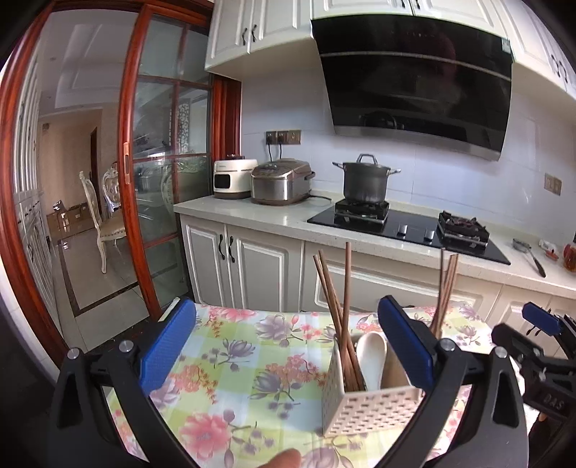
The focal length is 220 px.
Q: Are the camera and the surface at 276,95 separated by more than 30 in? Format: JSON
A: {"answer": true}
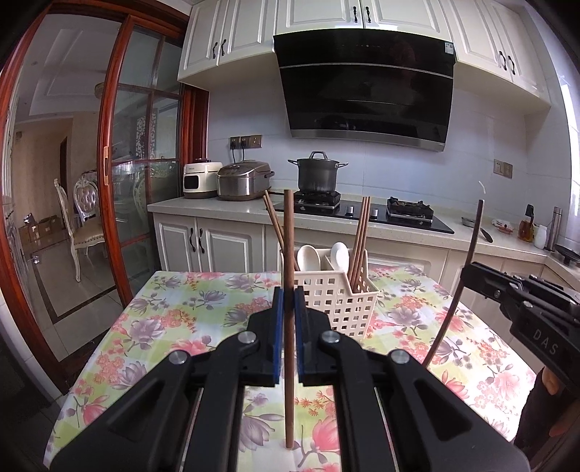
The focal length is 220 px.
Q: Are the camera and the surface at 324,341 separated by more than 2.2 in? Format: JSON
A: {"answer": true}
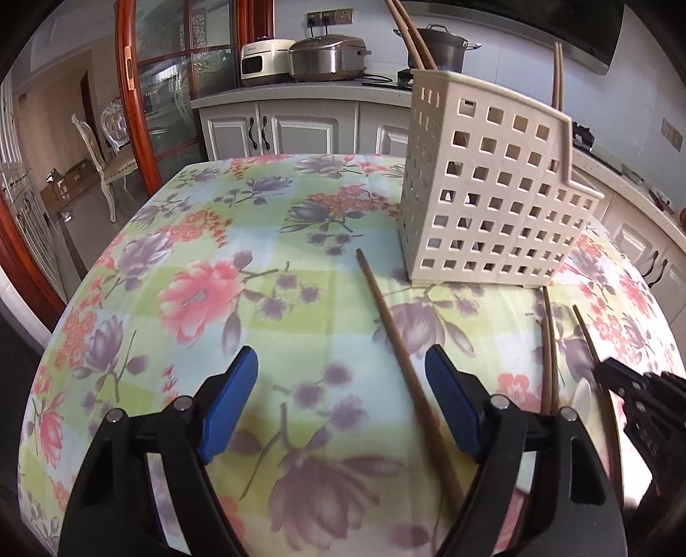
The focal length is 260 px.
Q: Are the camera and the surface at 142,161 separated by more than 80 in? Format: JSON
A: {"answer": false}
